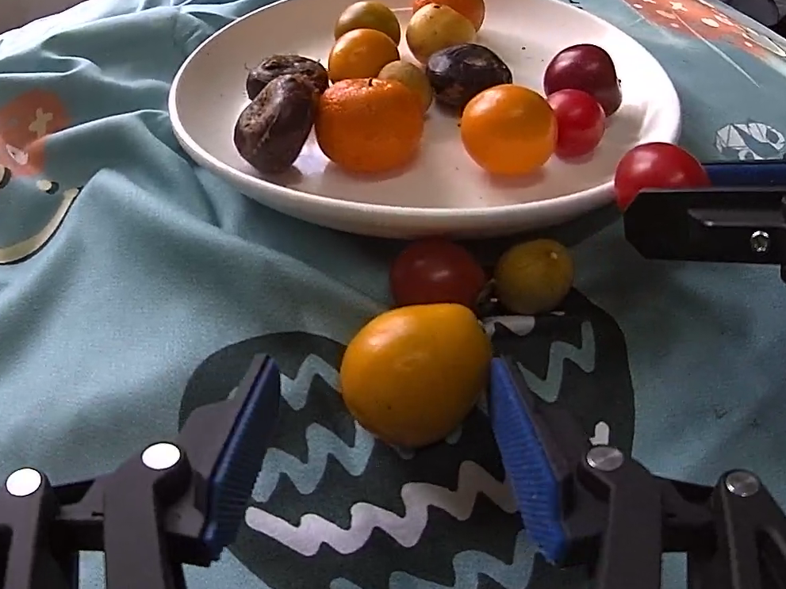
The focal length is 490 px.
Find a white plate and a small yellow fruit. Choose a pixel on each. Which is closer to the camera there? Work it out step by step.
White plate: pixel (348, 206), depth ≈ 14.5 cm
Small yellow fruit: pixel (414, 371), depth ≈ 11.6 cm
Comparison: 11.6 < 14.5
Answer: small yellow fruit
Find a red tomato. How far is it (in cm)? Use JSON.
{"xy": [652, 166], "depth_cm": 11.6}
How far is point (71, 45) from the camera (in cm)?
27.2
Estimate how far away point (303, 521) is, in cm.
11.7
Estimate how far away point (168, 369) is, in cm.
14.2
